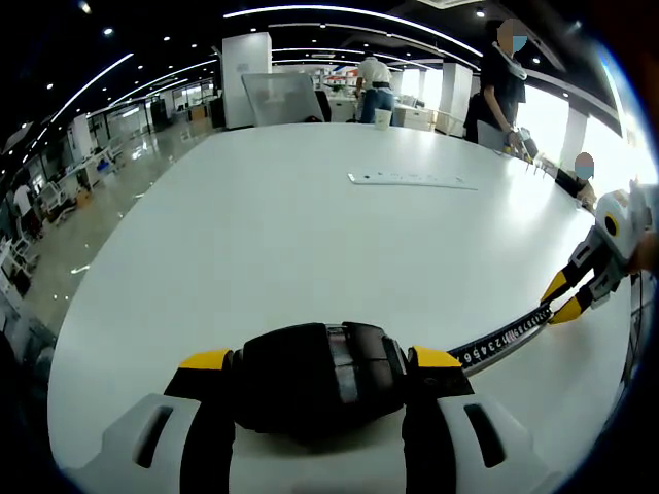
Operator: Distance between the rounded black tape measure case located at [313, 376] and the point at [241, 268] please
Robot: 6.8 in.
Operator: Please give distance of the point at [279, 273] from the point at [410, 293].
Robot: 5.1 in.
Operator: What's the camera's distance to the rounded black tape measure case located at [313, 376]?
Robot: 2.4 in.
